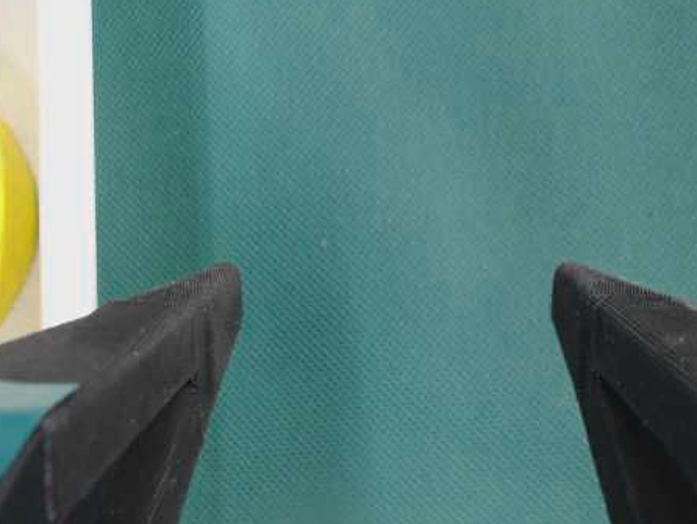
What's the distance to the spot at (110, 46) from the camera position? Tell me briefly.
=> Approximately 236 mm.
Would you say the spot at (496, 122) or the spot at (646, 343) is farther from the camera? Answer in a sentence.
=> The spot at (496, 122) sits farther back.
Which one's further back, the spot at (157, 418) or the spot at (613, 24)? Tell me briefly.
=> Looks like the spot at (613, 24).
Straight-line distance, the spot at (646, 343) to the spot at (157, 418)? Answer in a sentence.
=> I'd say 68 mm.
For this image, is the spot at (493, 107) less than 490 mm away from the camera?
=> yep
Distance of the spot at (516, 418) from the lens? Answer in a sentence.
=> It's 218 mm away.
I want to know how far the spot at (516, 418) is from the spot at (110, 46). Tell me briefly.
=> Around 128 mm, point to point.
